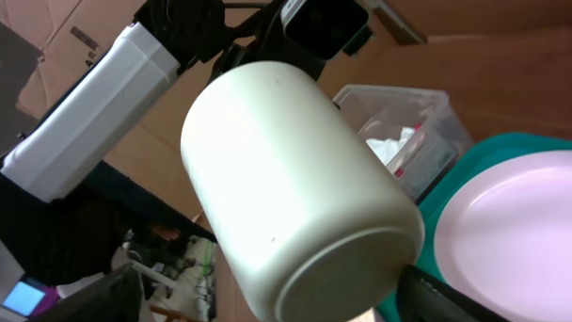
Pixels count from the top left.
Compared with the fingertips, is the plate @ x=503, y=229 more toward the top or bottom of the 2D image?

Top.

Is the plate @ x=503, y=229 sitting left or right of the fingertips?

Right.

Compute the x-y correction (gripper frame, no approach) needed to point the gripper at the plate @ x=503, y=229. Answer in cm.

Right 25.3 centimeters, then down 12.5 centimeters.

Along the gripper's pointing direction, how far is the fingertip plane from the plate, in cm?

20.0 centimeters.

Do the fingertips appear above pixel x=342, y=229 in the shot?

No.

